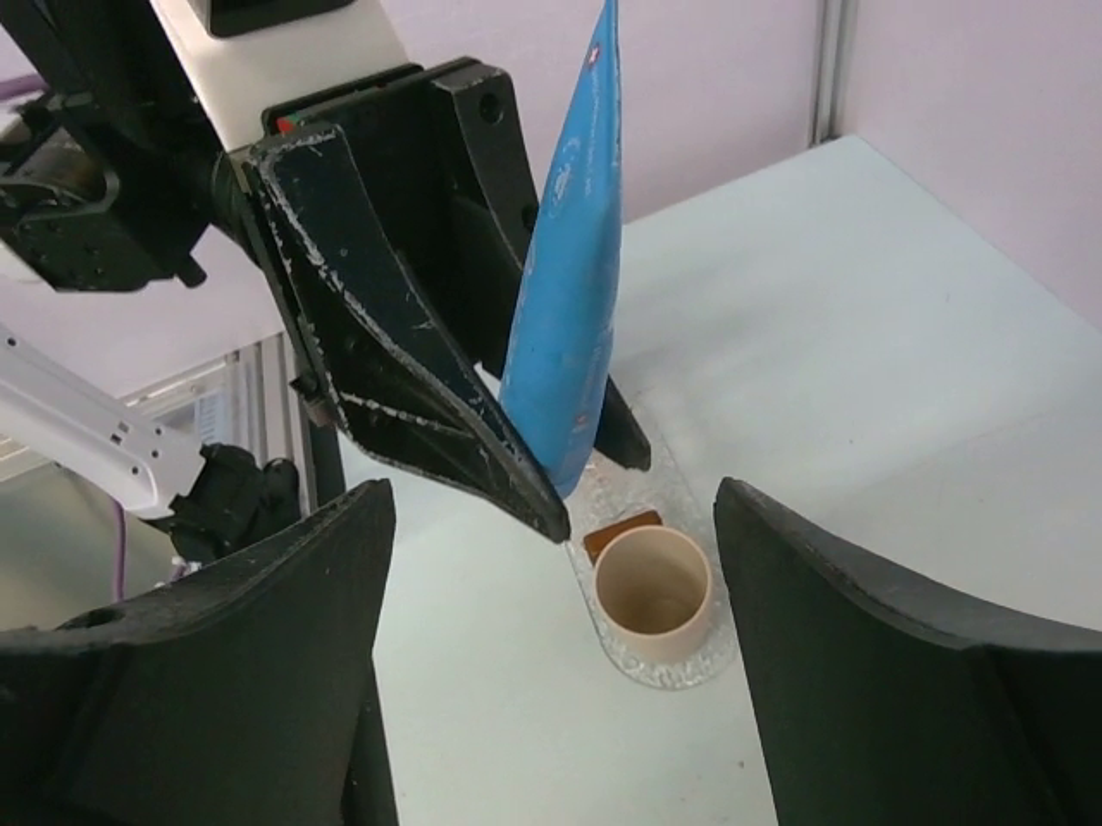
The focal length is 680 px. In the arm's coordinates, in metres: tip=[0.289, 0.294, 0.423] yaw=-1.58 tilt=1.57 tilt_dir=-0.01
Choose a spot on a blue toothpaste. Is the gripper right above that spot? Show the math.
Blue toothpaste: pixel (560, 343)
Where the gripper would land: (675, 805)
Error right in the image ≈ 0.007 m, ignoring height (the point only appears left of the landing spot because of the viewpoint)
Error up in the image ≈ 0.018 m
Image right, in the arm's axes = (cos(yaw), sin(yaw)) = (cos(-1.58), sin(-1.58)) = (-0.009, -1.000)
Image up, in the arm's axes = (-sin(yaw), cos(yaw)) = (1.000, -0.009)
Move = error right · image right + error up · image up = 0.007 · (-0.009, -1.000) + 0.018 · (1.000, -0.009) = (0.018, -0.007) m
Target = tip + move = (0.289, 0.294) + (0.018, -0.007) = (0.307, 0.287) m
Distance to move = √(0.018² + (-0.007)²) = 0.019 m
Lined up (within 0.02 m)? 0.019 < 0.02, so yes
